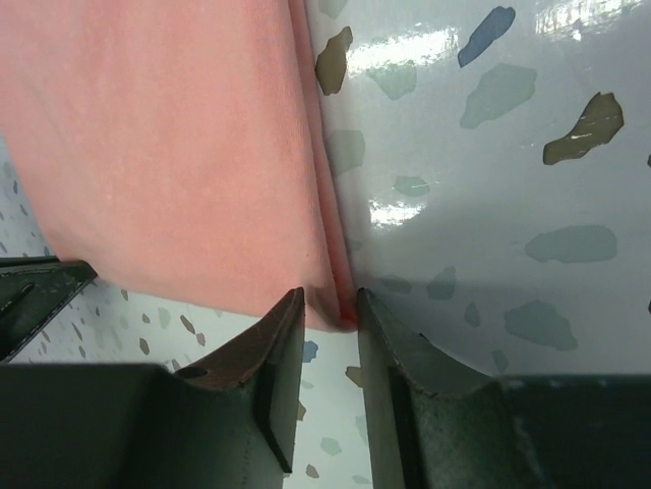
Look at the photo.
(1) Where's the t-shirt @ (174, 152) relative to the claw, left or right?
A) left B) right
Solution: A
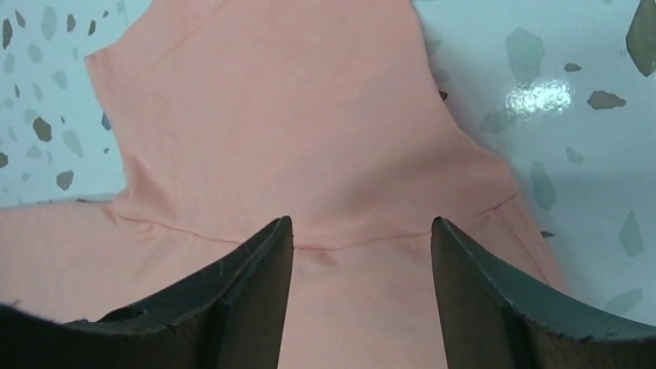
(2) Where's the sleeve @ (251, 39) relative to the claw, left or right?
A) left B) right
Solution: A
